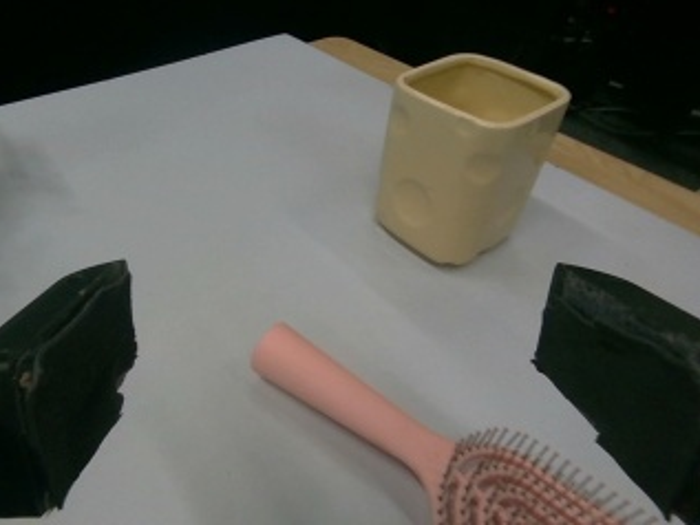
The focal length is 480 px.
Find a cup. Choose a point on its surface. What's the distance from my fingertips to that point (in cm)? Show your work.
Where the fingertips would meet: pixel (324, 287), depth ≈ 11.2 cm
Cup: pixel (464, 157), depth ≈ 26.2 cm
Forward = object depth - fingertip depth = 26.2 - 11.2 = 15.0 cm
Right of the fingertips ≈ 8.9 cm
Down from the fingertips ≈ -6.2 cm
Straight-line distance = sqrt(forward^2 + right^2 + down^2) = sqrt(15.0^2 + 8.9^2 + (-6.2)^2) = 18.5 cm
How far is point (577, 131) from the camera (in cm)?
170.4
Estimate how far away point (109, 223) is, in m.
0.36
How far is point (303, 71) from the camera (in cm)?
55.5
